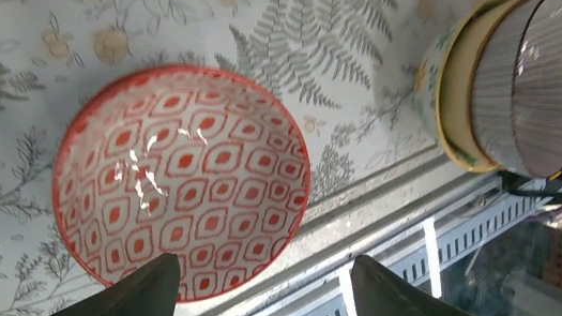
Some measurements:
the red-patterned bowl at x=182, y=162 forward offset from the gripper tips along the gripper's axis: 90 millimetres.
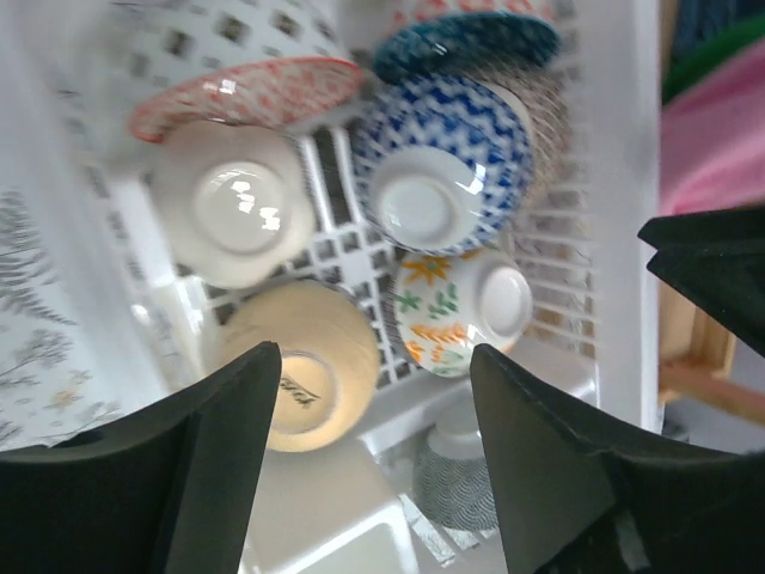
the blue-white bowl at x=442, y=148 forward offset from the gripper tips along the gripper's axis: 137 millimetres.
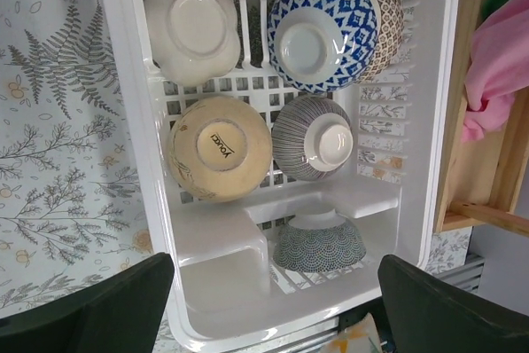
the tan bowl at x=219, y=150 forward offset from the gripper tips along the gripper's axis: 168 millimetres.
